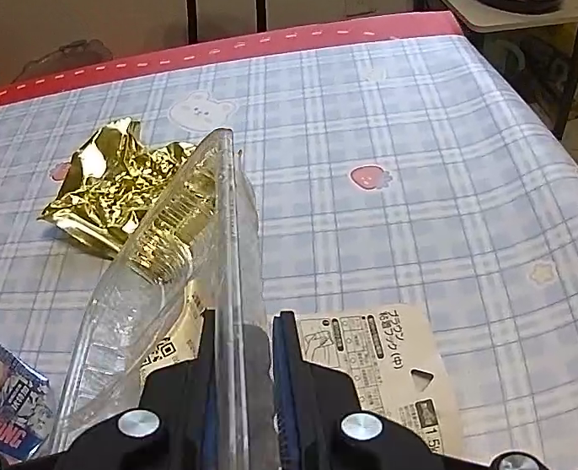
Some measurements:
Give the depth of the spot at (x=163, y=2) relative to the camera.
~1224 mm
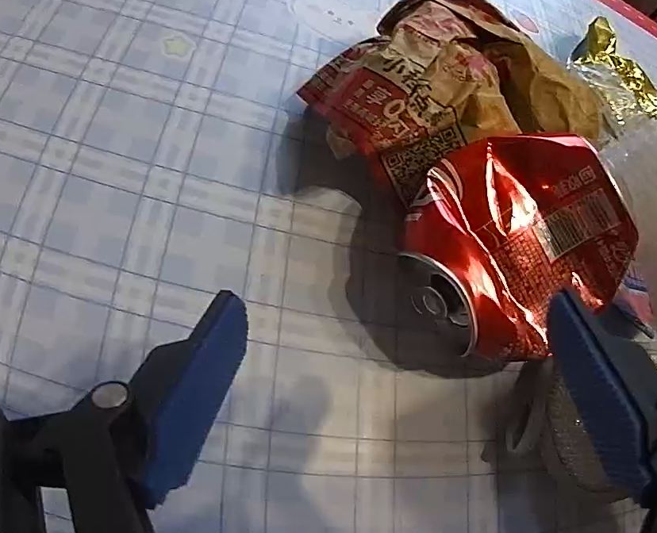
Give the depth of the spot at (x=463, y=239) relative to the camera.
~176 mm
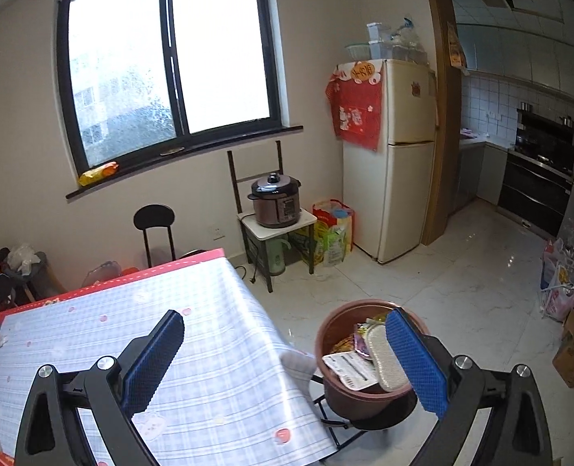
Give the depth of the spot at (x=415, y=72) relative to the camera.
~1082 mm
